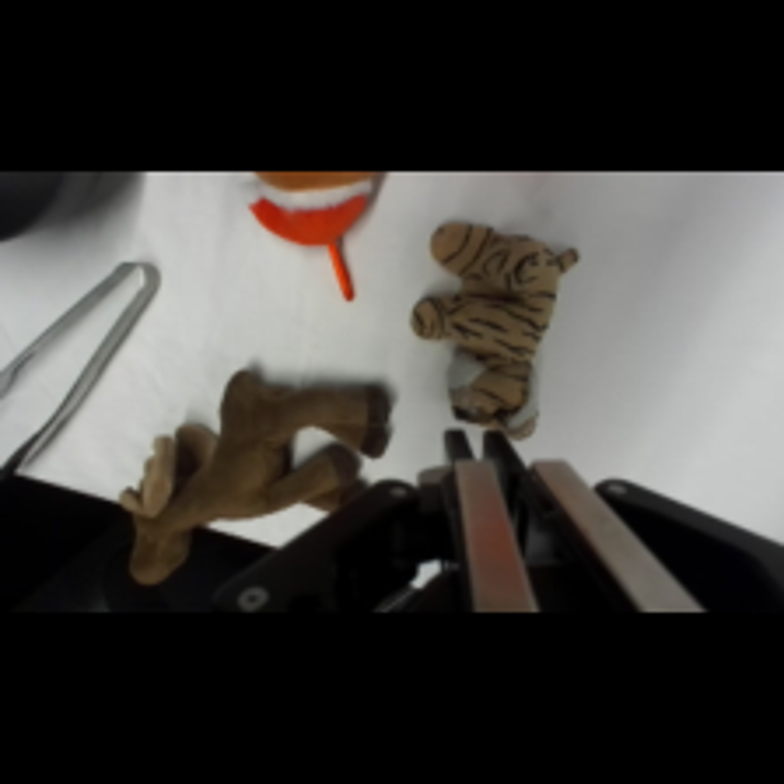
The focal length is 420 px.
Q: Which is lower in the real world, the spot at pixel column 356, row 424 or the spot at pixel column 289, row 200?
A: The spot at pixel column 356, row 424.
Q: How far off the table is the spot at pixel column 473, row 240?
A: Around 0.023 m.
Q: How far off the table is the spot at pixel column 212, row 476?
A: Around 0.040 m.
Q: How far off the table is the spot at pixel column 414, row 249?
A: Around 0.000 m.
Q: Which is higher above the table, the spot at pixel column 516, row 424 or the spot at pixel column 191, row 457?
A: The spot at pixel column 516, row 424.
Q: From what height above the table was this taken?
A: Around 0.315 m.
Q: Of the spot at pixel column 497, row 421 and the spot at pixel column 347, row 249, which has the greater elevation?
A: The spot at pixel column 497, row 421.
